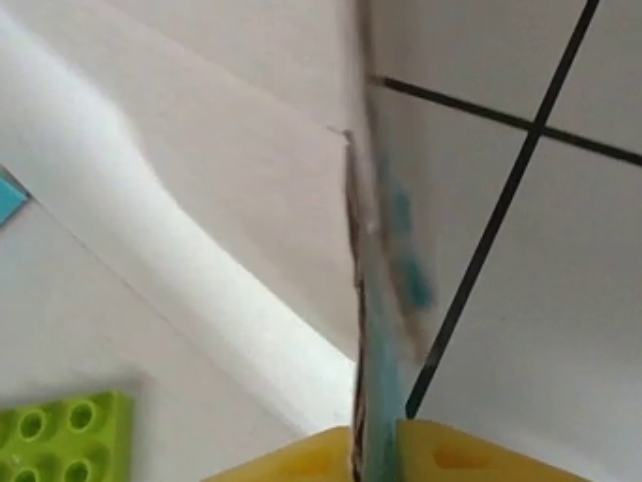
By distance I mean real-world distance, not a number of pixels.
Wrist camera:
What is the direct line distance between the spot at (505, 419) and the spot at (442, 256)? Approximately 5.1 centimeters.
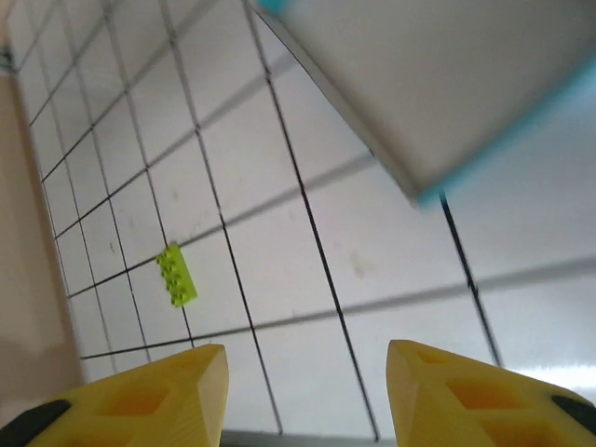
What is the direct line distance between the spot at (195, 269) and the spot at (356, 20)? Approximately 27.4 centimeters.
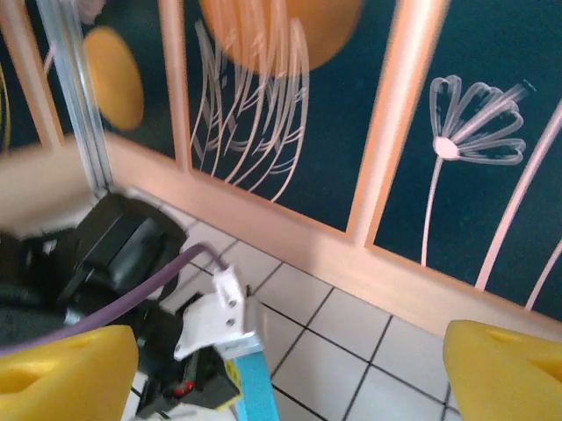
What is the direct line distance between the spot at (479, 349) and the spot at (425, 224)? Approximately 38.8 centimeters.
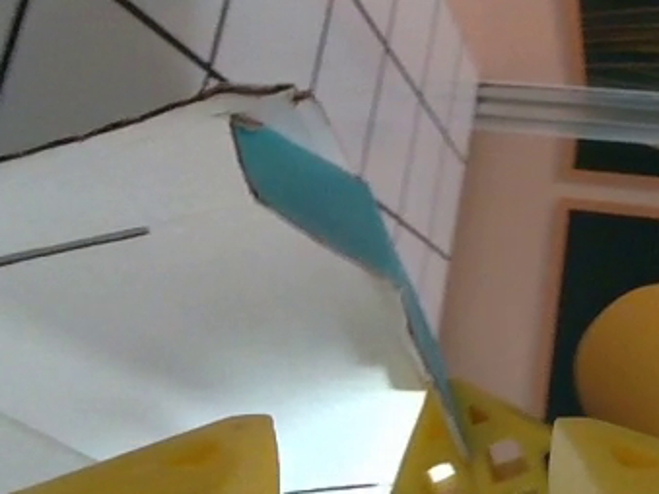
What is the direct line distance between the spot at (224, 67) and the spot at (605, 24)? Approximately 41.9 centimeters.
